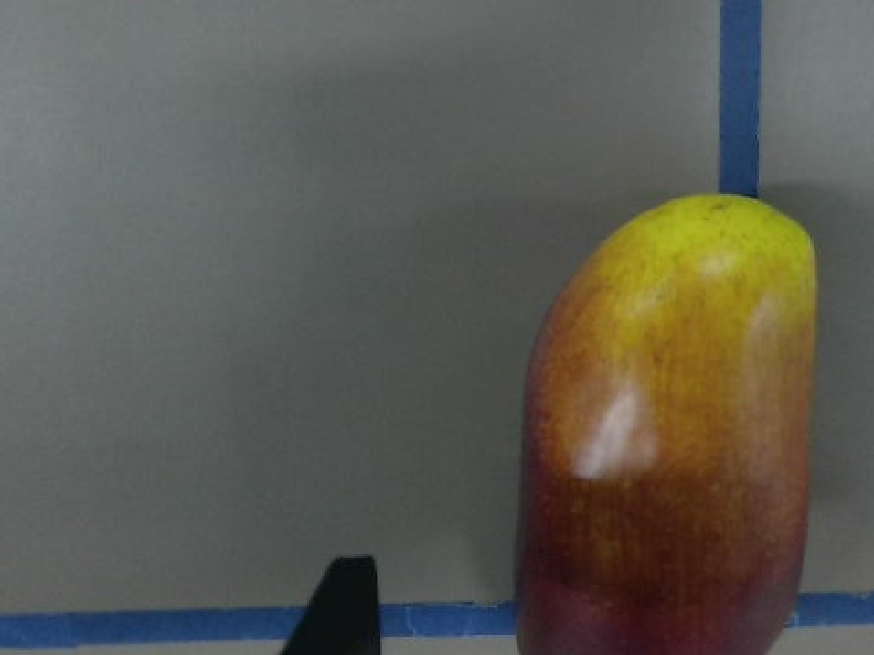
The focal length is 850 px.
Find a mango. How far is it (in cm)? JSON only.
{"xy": [666, 401], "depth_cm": 16.3}
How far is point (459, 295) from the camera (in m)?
0.210
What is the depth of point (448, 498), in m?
0.219
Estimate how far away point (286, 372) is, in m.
0.213
